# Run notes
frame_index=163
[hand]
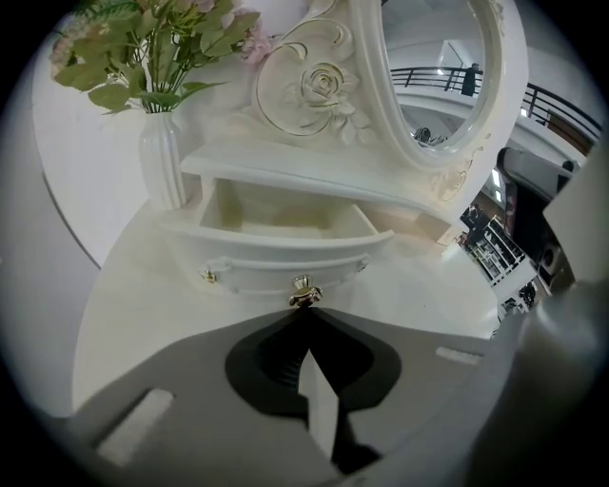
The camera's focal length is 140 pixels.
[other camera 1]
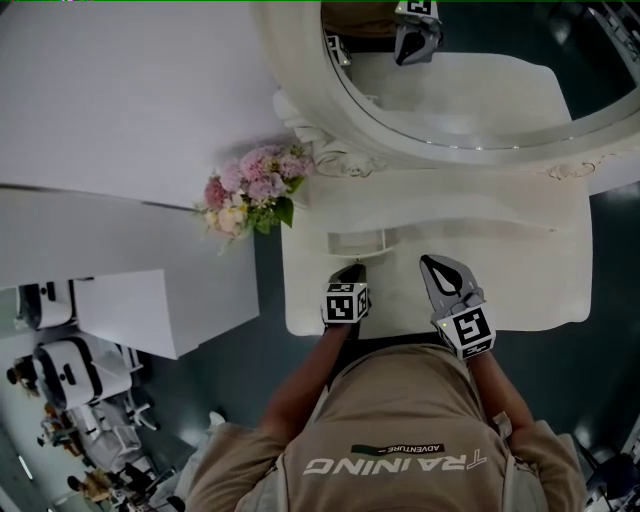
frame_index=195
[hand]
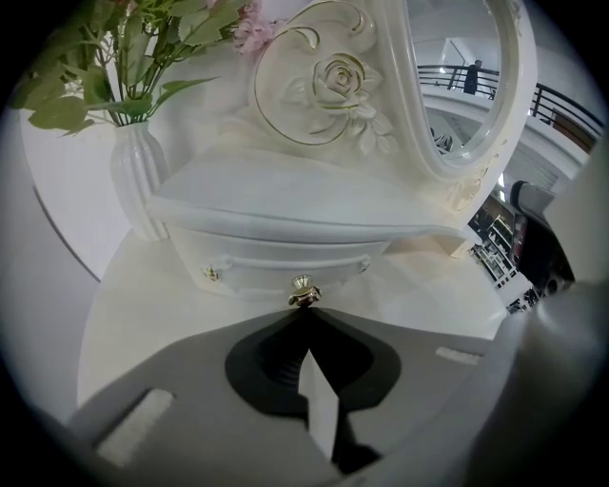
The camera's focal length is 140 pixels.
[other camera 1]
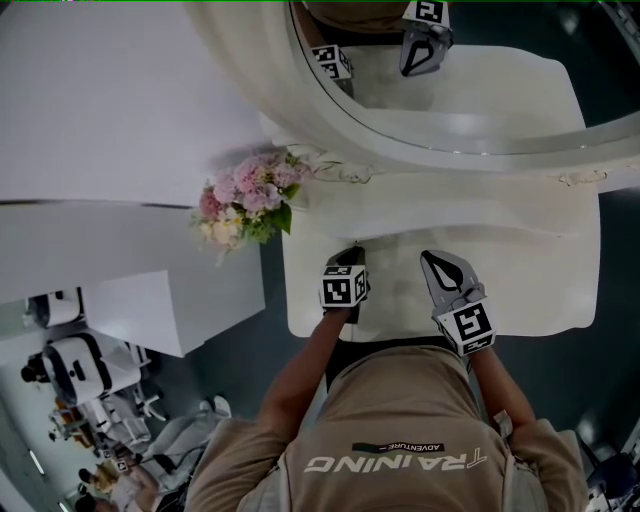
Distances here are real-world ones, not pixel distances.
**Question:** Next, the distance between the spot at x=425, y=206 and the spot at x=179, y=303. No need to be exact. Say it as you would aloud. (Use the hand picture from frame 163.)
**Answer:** thirty-five centimetres

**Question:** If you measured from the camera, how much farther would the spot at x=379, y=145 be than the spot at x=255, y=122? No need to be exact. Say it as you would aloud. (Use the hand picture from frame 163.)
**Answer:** six centimetres

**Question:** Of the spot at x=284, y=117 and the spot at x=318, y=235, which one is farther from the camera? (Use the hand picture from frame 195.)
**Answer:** the spot at x=284, y=117

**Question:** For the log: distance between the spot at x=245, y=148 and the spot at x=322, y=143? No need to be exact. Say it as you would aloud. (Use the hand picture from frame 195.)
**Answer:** nine centimetres

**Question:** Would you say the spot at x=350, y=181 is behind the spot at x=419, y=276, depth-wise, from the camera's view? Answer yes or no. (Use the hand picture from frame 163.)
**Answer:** no

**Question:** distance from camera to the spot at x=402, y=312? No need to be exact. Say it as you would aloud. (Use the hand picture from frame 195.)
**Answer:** fifteen centimetres

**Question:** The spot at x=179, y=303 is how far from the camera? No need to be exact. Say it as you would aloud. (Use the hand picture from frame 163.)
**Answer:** nine centimetres

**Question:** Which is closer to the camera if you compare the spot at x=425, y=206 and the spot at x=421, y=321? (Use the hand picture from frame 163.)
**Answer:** the spot at x=421, y=321

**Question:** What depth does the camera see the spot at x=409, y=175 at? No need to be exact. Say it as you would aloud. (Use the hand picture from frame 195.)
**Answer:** twenty-one centimetres

